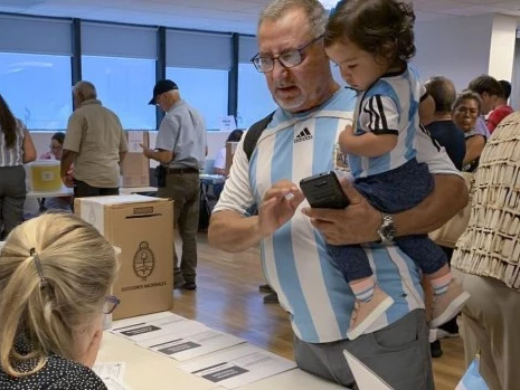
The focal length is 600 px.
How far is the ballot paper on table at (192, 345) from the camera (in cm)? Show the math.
Edge pixels: (150, 349), (245, 341)
Physical span ≈ 28.1 cm
Apparent span = sqrt((245 - 150)^2 + (349 - 341)^2) = 95 px
Distance from the camera = focal length * physical span / apparent span = 600 * 28.1 / 95 = 177.5 cm
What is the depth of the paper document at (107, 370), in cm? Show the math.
Edge pixels: (93, 369), (124, 370)
Physical span ≈ 8.2 cm
Apparent span = sqrt((124 - 93)^2 + (370 - 369)^2) = 31 px
Distance from the camera = focal length * physical span / apparent span = 600 * 8.2 / 31 = 158.7 cm
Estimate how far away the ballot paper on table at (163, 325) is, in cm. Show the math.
Edge pixels: (109, 331), (206, 329)
Physical span ≈ 31.7 cm
Apparent span = sqrt((206 - 109)^2 + (331 - 329)^2) = 97 px
Distance from the camera = focal length * physical span / apparent span = 600 * 31.7 / 97 = 196.1 cm
